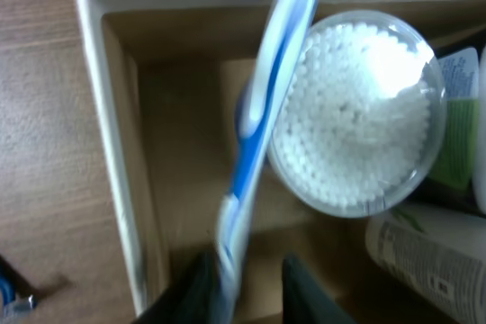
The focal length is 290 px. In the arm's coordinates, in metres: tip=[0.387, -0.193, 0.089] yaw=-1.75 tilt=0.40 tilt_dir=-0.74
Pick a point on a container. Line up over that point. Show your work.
Container: at (171, 49)
Spot straight below the gripper: (214, 197)
Gap right in the image ≈ -0.025 m
Gap up in the image ≈ 0.081 m
Image right, in the arm's axes = (cos(yaw), sin(yaw)) = (cos(-1.75), sin(-1.75)) = (-0.178, -0.984)
Image up, in the arm's axes = (-sin(yaw), cos(yaw)) = (0.984, -0.178)
Move = gap right × image right + gap up × image up = -0.025 × (-0.178, -0.984) + 0.081 × (0.984, -0.178) = (0.084, 0.010) m
Target = tip + move = (0.387, -0.193) + (0.084, 0.010) = (0.471, -0.183) m
Distance to move = √(0.084² + 0.010²) = 0.085 m
Lined up before the move (within 0.02 m)? 0.085 ≥ 0.02, so no
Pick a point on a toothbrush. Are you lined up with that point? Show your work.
Toothbrush: at (285, 49)
Spot straight below the gripper: (214, 197)
Gap right in the image ≈ 0.008 m
Gap up in the image ≈ 0.067 m
Image right, in the arm's axes = (cos(yaw), sin(yaw)) = (cos(-1.75), sin(-1.75)) = (-0.178, -0.984)
Image up, in the arm's axes = (-sin(yaw), cos(yaw)) = (0.984, -0.178)
Move = gap right × image right + gap up × image up = 0.008 × (-0.178, -0.984) + 0.067 × (0.984, -0.178) = (0.065, -0.020) m
Target = tip + move = (0.387, -0.193) + (0.065, -0.020) = (0.452, -0.213) m
Distance to move = √(0.065² + (-0.020)²) = 0.068 m
Lined up (within 0.02 m)? 0.068 ≥ 0.02, so no
